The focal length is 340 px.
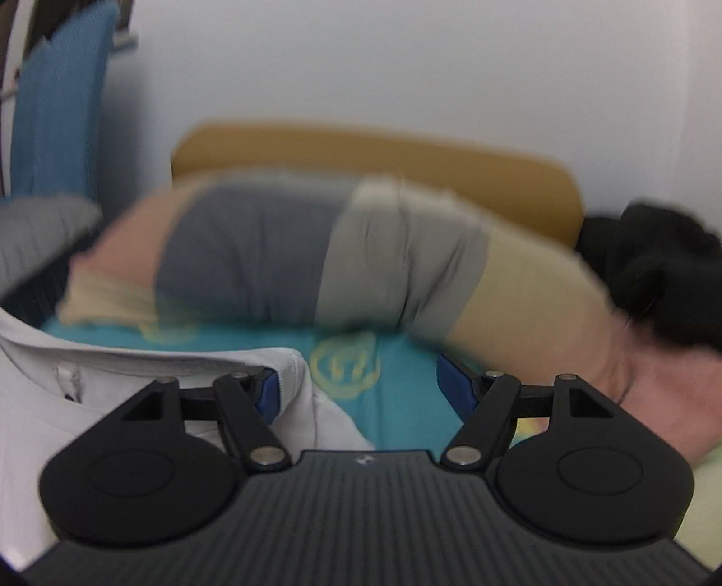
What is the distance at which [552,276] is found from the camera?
0.308m

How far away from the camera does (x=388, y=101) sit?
634mm

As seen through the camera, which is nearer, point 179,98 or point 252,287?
point 252,287

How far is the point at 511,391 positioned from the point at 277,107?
0.741 meters

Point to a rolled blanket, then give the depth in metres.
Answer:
(361,257), 0.307 metres

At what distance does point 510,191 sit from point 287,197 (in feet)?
1.430

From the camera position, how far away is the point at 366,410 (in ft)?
0.726

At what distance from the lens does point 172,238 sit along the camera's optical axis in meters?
0.284

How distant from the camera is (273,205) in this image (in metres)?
0.309

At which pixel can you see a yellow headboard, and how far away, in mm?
(406, 153), 561 mm

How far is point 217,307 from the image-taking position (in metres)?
0.287

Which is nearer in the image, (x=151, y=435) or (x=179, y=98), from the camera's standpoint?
(x=151, y=435)

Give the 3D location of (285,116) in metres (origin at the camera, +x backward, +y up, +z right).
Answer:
(-0.661, 0.360, -0.176)

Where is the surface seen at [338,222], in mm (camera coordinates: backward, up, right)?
(-309, 53, -26)

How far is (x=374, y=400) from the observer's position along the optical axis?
0.756ft

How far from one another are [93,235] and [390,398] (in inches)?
25.71

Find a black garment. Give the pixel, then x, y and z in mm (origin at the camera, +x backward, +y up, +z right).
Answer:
(654, 270), at (-306, 12, 363)

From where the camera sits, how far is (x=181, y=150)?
21.78 inches

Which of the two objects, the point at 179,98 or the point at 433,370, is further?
the point at 179,98

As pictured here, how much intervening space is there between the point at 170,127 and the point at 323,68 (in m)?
0.416
